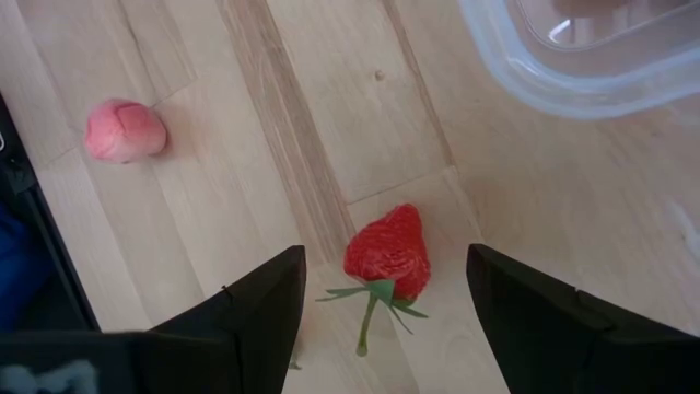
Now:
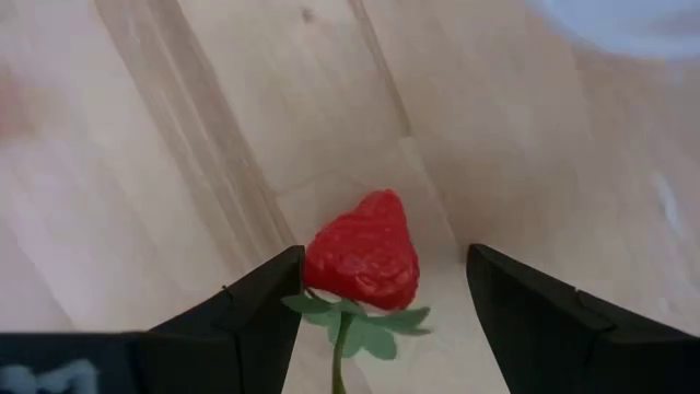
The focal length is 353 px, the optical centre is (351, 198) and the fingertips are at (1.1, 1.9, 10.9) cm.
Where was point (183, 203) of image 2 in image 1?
[282, 206]
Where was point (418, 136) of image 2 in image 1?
[459, 165]
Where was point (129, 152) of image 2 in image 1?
[251, 168]
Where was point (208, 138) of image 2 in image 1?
[303, 160]
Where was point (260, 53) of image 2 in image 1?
[344, 101]
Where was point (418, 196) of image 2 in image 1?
[457, 211]
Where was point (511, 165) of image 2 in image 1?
[536, 191]
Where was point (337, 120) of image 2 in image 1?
[396, 152]
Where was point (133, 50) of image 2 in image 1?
[261, 98]
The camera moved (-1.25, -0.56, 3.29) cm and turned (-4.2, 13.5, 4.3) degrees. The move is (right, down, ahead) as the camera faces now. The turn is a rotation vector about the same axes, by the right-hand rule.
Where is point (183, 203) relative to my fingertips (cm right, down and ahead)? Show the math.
Match in image 1: (282, 206)
Lens distortion: small, but there's too little parallax to triangulate reliably
Estimated depth ≈ 11.4 cm
Right of the camera = (x − centre x) × depth / focal length = (183 − 351) × 11.4 / 353 = -5.4 cm
Down from the camera = (y − centre y) × depth / focal length = (203 − 198) × 11.4 / 353 = 0.2 cm
From the fingertips = (right, down, depth) − fingertips = (-5.4, 0.2, 11.4) − (1.1, 1.9, 10.9) = (-6.5, -1.7, 0.5) cm
Between the fingers? no
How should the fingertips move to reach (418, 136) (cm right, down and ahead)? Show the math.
Match in image 1: (459, 165)
Lens distortion: small
Corrected for the turn = (459, 165) rotated by (4.2, -13.5, -4.3) degrees = (370, 136)
Disparity in x = 370 − 418 = -48 px
Pixels from centre = 370 − 351 = 19 px
Depth = (focal length × move right − pixels from centre × move ahead) / disparity = (353 × (-1.25) − 19 × 3.29) / (-48) = (-441.25 − 62.51) / (-48) = -503.76 / (-48) = 10.5 cm
Right of the camera = (x − centre x) × depth / focal length = (418 − 351) × 10.5 / 353 = 2.0 cm
Down from the camera = (y − centre y) × depth / focal length = (136 − 198) × 10.5 / 353 = -1.8 cm
From the fingertips = (right, down, depth) − fingertips = (2.0, -1.8, 10.5) − (1.1, 1.9, 10.9) = (0.9, -3.7, -0.4) cm
Between the fingers? no
